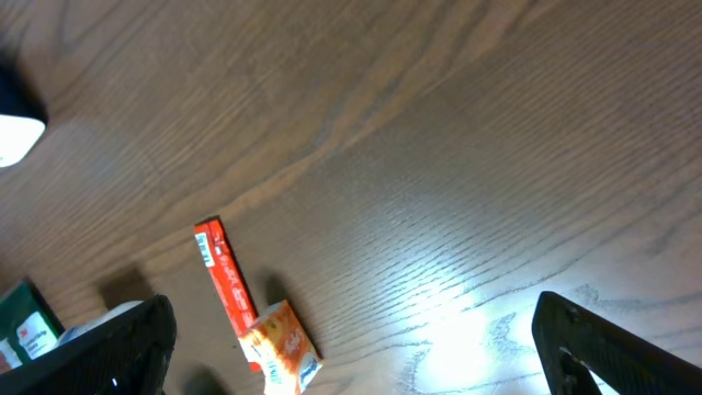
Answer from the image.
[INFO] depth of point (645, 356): 62mm
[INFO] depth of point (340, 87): 277mm
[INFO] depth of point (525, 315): 276mm
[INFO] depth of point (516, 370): 288mm
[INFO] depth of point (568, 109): 237mm
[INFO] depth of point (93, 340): 69mm
